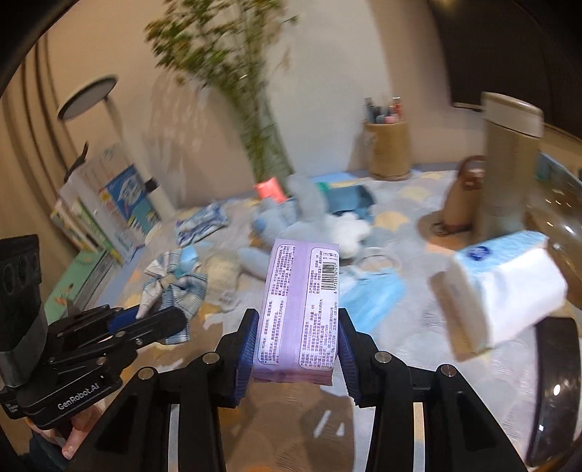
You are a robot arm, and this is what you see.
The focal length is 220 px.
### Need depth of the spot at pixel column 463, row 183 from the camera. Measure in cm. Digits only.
22.1

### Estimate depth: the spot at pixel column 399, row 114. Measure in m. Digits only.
0.334

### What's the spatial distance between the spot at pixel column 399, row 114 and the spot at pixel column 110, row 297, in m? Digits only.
0.756

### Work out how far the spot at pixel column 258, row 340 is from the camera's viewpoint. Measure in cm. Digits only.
9.9

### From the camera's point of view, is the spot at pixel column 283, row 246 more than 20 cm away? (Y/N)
N.

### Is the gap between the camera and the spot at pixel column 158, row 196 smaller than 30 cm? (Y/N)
N.

